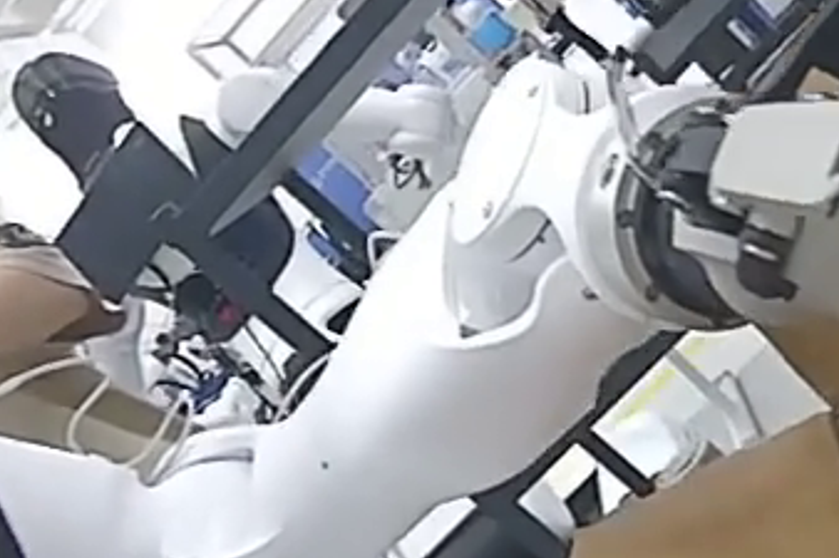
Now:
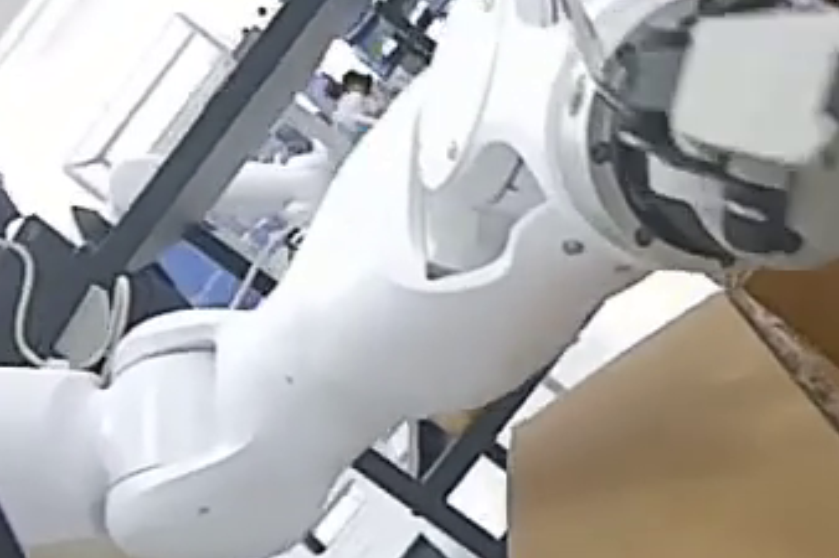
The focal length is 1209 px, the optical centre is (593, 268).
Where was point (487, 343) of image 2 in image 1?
moved
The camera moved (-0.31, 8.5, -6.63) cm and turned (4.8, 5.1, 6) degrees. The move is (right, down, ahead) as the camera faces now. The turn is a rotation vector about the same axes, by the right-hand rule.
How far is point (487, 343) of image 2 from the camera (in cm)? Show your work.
Match in image 1: it moved, so can't triangulate
Estimated depth ≈ 41.4 cm
